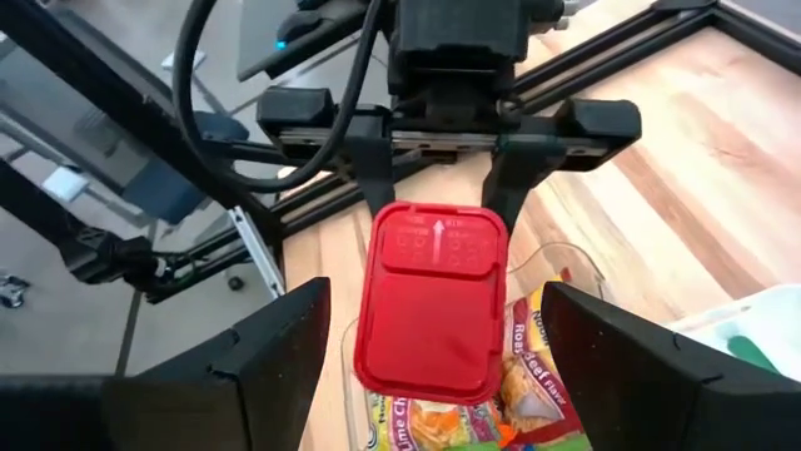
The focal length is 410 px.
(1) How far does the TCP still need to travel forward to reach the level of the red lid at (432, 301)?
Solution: Approximately 2.0 centimeters.
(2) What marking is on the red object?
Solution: An arrow and faint raised symbols
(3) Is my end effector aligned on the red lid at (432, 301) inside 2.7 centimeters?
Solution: Yep.
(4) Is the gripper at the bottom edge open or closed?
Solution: Open
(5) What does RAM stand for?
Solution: Random access memory
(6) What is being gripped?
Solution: A red, rounded rectangular plastic object that looks like a lid is held by the black gripper at the top.
